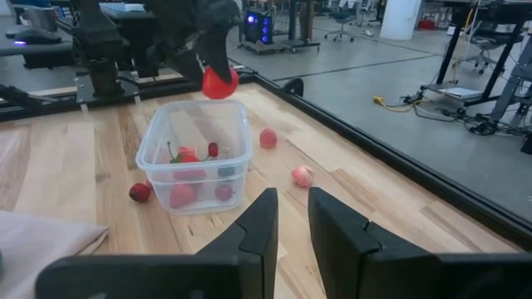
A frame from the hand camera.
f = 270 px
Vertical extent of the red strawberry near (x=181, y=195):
0.054 m
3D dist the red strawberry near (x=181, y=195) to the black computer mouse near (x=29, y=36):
0.939 m
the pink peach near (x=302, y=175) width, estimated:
0.030 m
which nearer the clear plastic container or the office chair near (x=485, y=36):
the clear plastic container
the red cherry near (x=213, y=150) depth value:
0.425 m
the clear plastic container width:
0.118 m
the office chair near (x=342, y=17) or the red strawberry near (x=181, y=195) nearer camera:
the red strawberry
